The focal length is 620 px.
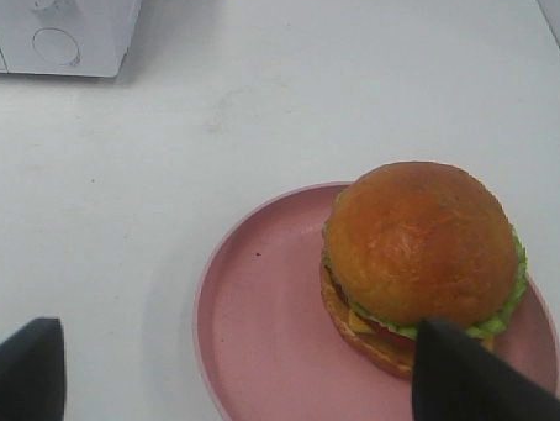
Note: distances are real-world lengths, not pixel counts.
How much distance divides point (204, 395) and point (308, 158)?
204mm

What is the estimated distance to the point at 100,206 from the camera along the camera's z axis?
438 mm

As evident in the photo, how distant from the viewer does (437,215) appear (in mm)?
304

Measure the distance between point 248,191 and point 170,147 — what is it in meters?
0.076

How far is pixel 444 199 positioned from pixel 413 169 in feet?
0.090

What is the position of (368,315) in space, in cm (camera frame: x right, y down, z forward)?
(4.6, 5.5, 32.9)

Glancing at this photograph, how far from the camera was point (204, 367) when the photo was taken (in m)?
0.341

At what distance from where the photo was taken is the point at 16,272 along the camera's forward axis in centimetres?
40.0

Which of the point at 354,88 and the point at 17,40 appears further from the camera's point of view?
the point at 354,88

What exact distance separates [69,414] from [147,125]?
238 mm

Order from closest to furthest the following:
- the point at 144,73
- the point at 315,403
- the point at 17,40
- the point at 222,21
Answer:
the point at 315,403 → the point at 17,40 → the point at 144,73 → the point at 222,21

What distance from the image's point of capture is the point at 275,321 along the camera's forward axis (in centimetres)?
38.3

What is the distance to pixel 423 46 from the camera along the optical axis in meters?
0.581

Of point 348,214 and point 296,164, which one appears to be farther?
point 296,164

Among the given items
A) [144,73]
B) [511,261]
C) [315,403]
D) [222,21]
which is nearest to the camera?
[511,261]

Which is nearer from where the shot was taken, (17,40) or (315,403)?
(315,403)

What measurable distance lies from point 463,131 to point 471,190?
206mm

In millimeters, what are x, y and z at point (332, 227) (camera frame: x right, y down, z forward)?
(28, 9, 337)

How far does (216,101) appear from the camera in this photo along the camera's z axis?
0.517 meters

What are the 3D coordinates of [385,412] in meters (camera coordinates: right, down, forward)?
(0.058, 0.113, 0.351)

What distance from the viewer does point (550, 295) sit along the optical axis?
0.413 meters

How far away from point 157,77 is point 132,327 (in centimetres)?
24.4

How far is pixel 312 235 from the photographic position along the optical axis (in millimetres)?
425
